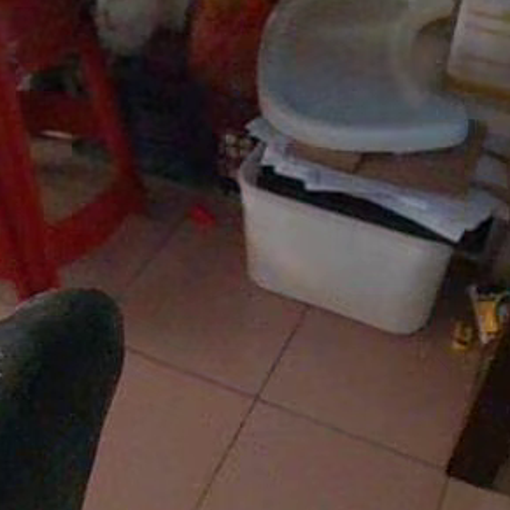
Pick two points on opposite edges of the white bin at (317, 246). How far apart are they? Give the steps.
Real size: about 28.4 cm
Edges: (245, 209), (432, 305)
Size in the image = sqrt((432 - 245)^2 + (305 - 209)^2) = 210 px
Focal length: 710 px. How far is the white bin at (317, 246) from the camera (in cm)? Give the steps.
Depth = focal length * real size / size in the image = 710 * 28.4 / 210 = 96.0 cm
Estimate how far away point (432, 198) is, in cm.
86.2
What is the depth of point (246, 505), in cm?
83.3
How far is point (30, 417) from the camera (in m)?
0.070
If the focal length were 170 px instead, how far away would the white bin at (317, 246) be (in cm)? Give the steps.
Depth = focal length * real size / size in the image = 170 * 28.4 / 210 = 23.0 cm
